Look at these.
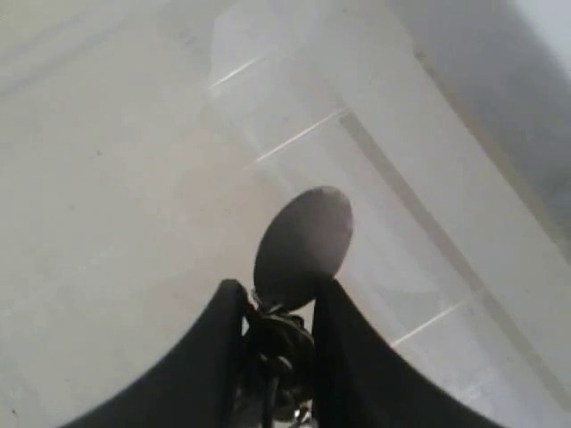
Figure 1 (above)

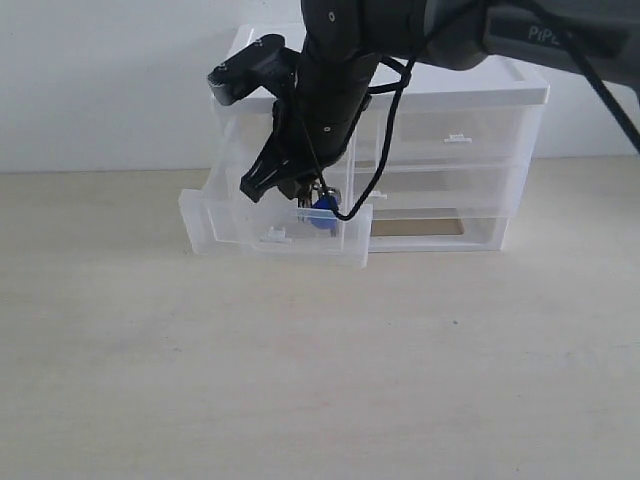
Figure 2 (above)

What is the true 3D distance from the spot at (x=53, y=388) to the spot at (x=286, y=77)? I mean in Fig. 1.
0.231 meters
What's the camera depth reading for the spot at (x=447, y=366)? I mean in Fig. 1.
0.288 meters
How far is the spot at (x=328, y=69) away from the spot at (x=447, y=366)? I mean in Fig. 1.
0.211 meters
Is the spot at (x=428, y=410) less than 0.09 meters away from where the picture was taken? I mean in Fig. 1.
yes
